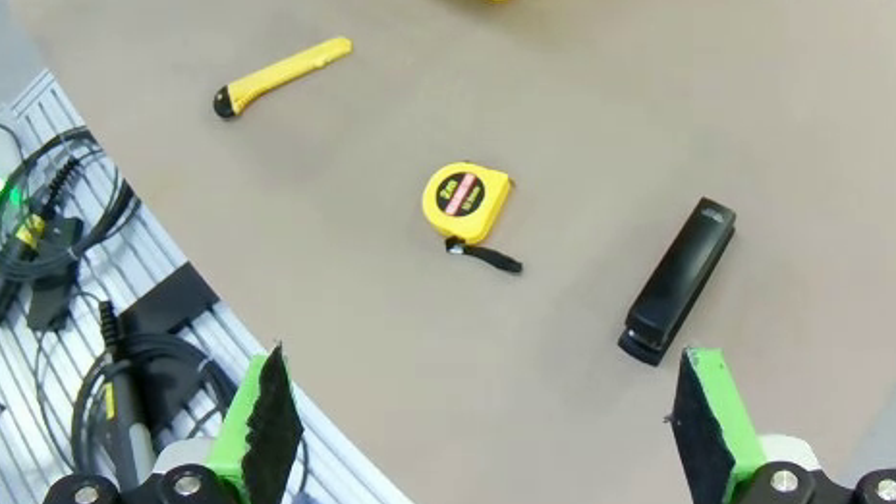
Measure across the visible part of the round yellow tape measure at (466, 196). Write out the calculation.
True span ≈ 7.2 cm
Endpoints: (462, 164), (475, 255)
Span in the image = √((475 - 462)² + (255 - 164)²) = 92 px
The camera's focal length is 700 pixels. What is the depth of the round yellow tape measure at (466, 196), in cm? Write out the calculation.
Distance = focal length × true span / span in the image = 700 × 7.2 / 92 = 54.8 cm
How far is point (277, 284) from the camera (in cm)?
54.6
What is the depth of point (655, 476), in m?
0.42
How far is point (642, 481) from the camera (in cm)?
41.8
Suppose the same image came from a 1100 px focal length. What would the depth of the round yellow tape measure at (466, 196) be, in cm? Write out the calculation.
Distance = focal length × true span / span in the image = 1100 × 7.2 / 92 = 86.1 cm
